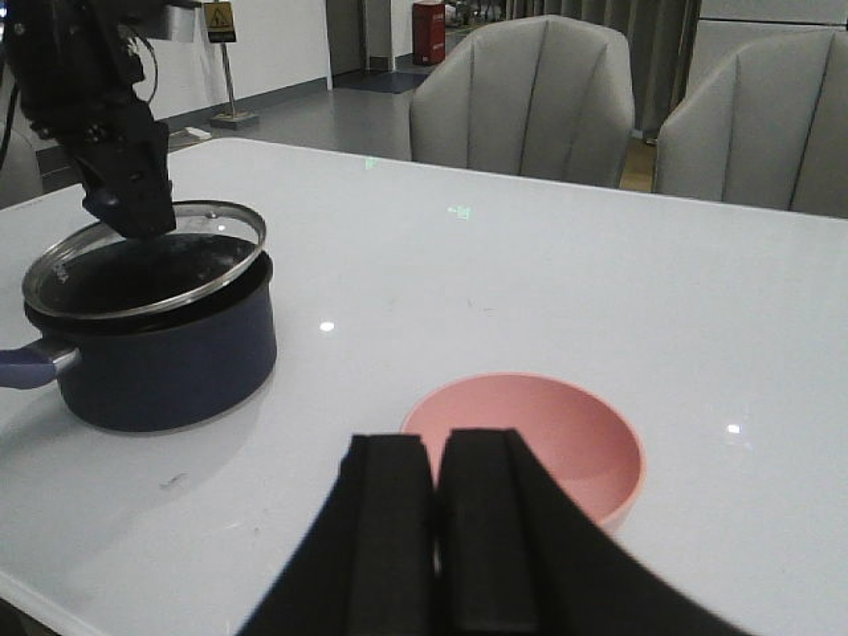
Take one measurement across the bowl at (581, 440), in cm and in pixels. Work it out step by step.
True size ≈ 13.3 cm
Edges: (417, 404), (643, 474)
Size in the image = √((643 - 417)² + (474 - 404)²) = 237 px
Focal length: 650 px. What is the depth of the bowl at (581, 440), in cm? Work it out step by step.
Distance = focal length × true size / size in the image = 650 × 13.3 / 237 = 36.5 cm
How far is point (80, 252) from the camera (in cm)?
48.7
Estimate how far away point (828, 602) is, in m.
0.341
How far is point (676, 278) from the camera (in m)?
0.671
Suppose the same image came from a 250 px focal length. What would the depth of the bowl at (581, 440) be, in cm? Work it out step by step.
Distance = focal length × true size / size in the image = 250 × 13.3 / 237 = 14.0 cm
